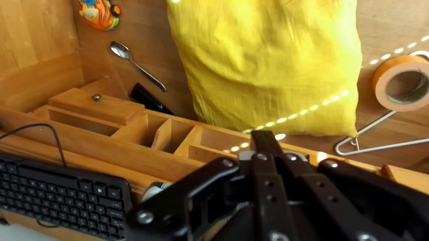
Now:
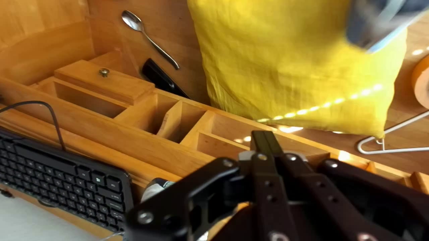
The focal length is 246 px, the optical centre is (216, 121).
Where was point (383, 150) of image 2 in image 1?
[358, 150]
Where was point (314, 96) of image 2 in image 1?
[289, 104]
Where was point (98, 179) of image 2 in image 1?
[99, 190]
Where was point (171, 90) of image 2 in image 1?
[160, 110]
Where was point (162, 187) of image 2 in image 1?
[160, 188]
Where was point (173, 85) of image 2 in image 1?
[161, 106]
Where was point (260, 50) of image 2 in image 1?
[239, 67]
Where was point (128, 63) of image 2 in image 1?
[118, 89]
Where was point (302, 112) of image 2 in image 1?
[281, 121]
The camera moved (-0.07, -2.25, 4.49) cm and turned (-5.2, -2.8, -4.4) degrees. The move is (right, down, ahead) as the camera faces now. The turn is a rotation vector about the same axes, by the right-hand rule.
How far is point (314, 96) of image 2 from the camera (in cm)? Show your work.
Same point in image 1: (289, 104)
Lens distortion: small
Without the rotation = (289, 104) rotated by (5.2, 2.8, 4.4) degrees = (305, 87)
Parallax in x = 305 − 314 = -9 px, too small to triangulate
Depth ≈ 49.9 cm
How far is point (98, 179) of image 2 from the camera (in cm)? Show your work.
Same point in image 1: (99, 190)
Lens distortion: small
Without the rotation = (99, 190) rotated by (5.2, 2.8, 4.4) degrees = (112, 157)
Parallax in y = 157 − 179 = -22 px
Pixels from centre = 157 − 121 = 36 px
Depth = (focal length × move down − pixels from centre × move ahead) ÷ parallax = (246 × (-2.25) − 36 × 4.49) ÷ (-22) = (-553.5 − 161.64) ÷ (-22) = -715.14 ÷ (-22) = 32.5 cm
